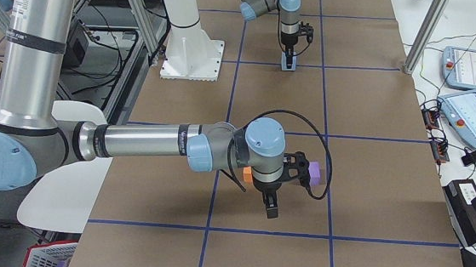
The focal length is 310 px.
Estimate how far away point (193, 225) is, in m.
1.025
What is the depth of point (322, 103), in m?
1.332
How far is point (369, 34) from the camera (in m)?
1.604
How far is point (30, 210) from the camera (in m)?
1.453
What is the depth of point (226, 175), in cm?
112.8
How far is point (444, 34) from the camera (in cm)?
177.5
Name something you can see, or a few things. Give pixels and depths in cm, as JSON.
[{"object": "purple foam block", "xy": [315, 179], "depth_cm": 108.1}, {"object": "white chair", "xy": [62, 200], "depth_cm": 149.1}, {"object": "small electronics board", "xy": [438, 139], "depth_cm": 130.0}, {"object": "orange foam block", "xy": [248, 178], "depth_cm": 109.9}]
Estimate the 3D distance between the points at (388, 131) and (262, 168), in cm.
77.8
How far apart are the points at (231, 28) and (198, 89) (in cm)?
45.2
